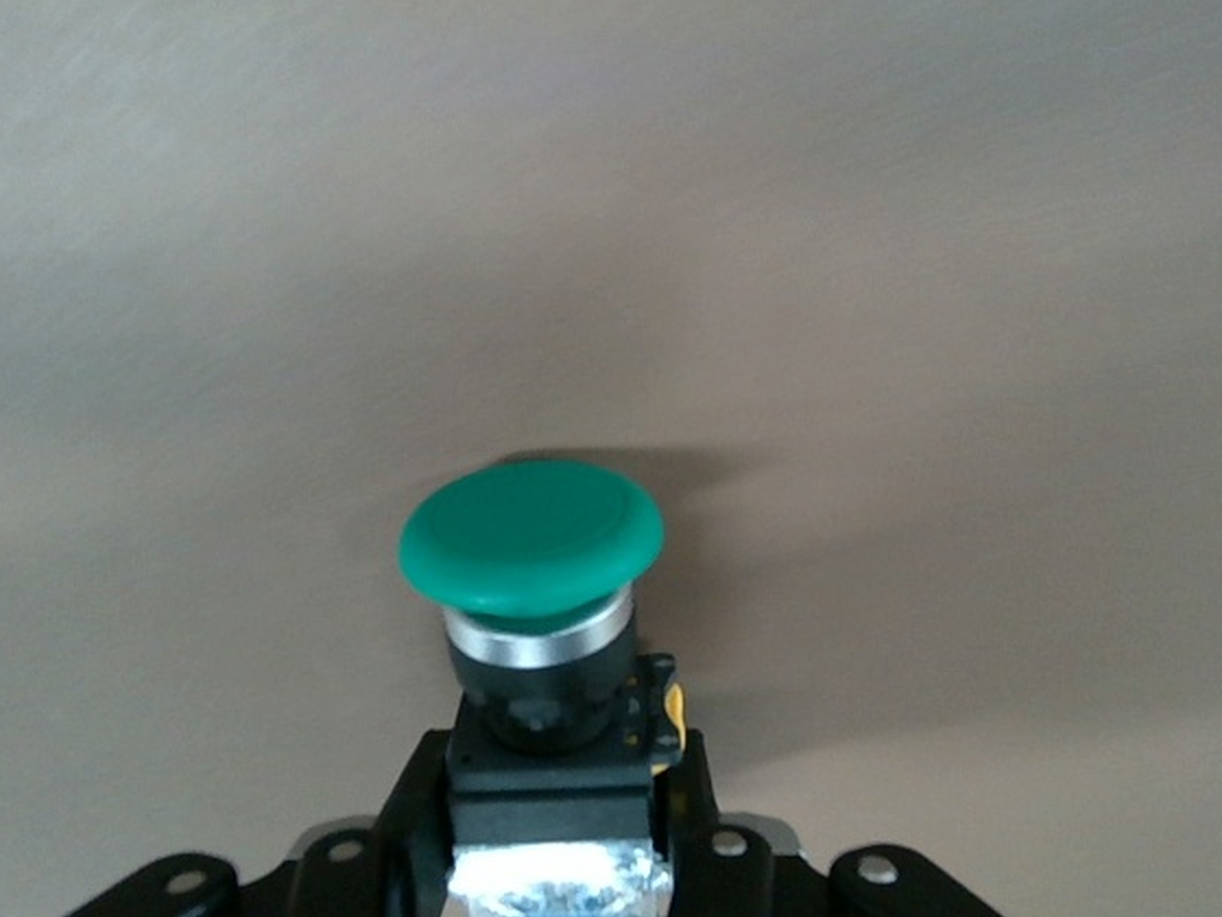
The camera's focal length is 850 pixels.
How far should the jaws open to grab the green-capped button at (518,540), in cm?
From the image, the width of the green-capped button at (518,540) is estimated at 3.7 centimeters.

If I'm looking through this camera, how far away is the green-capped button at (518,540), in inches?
The distance between the lens and the green-capped button at (518,540) is 4.6 inches.

